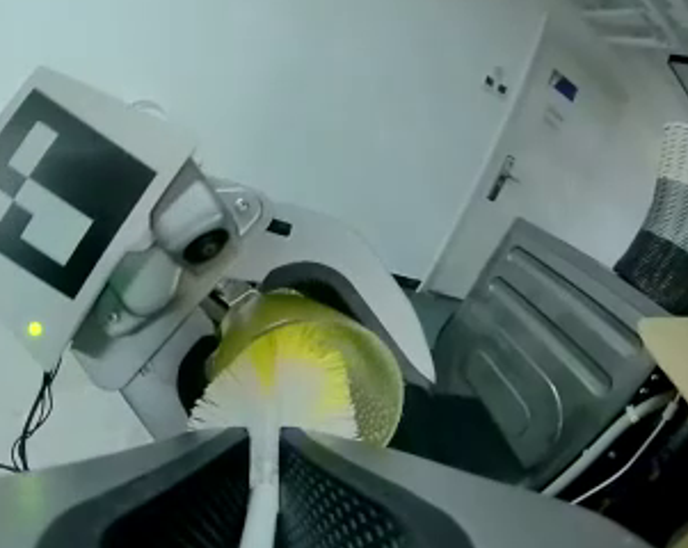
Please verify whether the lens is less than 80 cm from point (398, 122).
No.

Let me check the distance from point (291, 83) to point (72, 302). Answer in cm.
189.2 cm.

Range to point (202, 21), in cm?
137.1 cm.

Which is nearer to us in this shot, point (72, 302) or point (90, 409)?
Point (72, 302).

